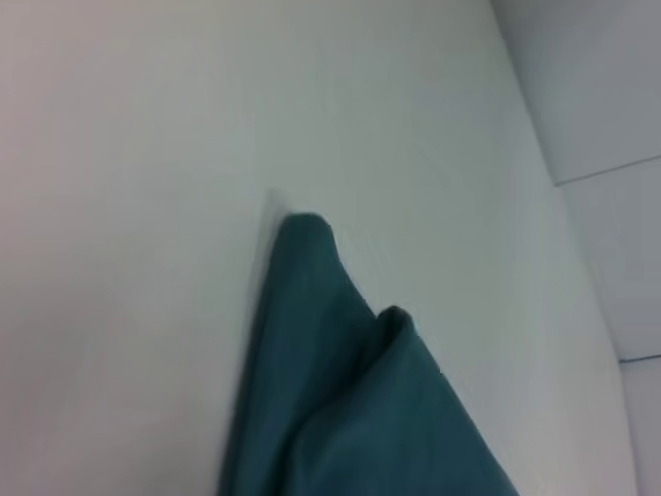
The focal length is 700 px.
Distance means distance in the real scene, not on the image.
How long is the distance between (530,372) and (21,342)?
50.4 cm

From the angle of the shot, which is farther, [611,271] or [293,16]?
[611,271]

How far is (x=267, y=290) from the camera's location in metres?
0.246

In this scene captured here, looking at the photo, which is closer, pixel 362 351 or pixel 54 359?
pixel 54 359

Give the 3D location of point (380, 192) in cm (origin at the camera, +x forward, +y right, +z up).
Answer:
(37.1, 2.6, 2.9)

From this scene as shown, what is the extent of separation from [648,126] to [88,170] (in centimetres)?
89.2

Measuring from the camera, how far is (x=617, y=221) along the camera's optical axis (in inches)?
40.37

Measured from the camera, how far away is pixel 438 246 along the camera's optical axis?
441 millimetres

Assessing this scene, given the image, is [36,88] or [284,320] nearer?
[36,88]

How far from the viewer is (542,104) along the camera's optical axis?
3.077ft

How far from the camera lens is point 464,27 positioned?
2.232 ft

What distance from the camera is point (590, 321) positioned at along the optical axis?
1.002 meters

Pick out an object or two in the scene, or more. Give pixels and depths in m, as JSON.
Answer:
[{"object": "shirt", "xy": [342, 417], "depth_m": 0.249}]

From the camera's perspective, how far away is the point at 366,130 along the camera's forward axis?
0.373 meters

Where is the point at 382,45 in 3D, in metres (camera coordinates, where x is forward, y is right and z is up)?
(0.432, 0.032, 0.123)

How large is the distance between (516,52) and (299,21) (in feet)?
2.105

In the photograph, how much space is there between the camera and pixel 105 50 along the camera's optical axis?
19.8 centimetres

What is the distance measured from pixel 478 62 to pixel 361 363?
500mm
